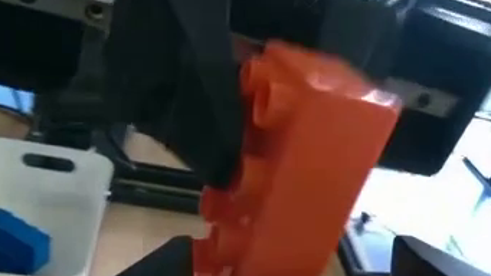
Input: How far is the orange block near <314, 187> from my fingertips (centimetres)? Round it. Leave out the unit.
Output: 2
